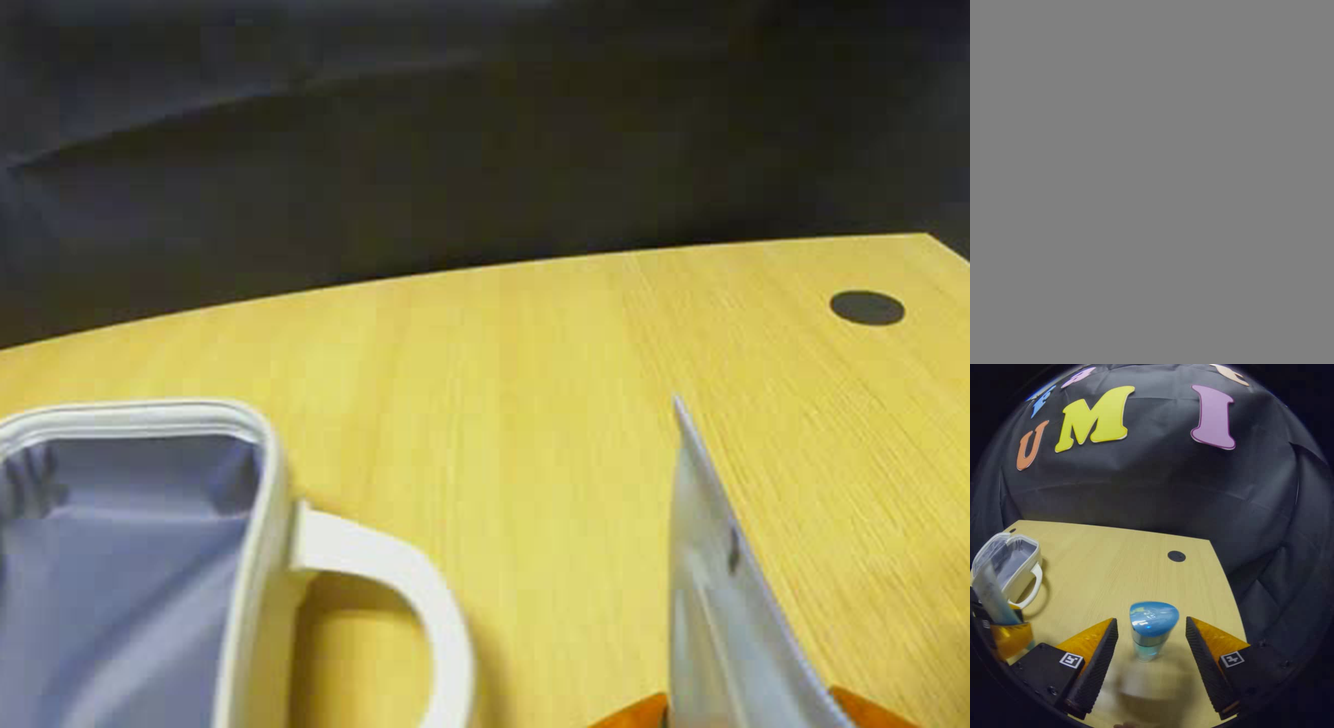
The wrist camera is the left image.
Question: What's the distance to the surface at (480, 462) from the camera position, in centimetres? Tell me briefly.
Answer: The surface at (480, 462) lies at roughly 36.1 cm from the camera.

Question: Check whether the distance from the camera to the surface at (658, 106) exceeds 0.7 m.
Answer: no

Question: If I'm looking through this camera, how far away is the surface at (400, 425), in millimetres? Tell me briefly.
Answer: From the lens, the surface at (400, 425) is about 403 mm away.

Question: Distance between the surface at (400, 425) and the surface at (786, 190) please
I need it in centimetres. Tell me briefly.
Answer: The real-world distance between the surface at (400, 425) and the surface at (786, 190) is approximately 37.1 cm.

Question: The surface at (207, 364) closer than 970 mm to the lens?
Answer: yes

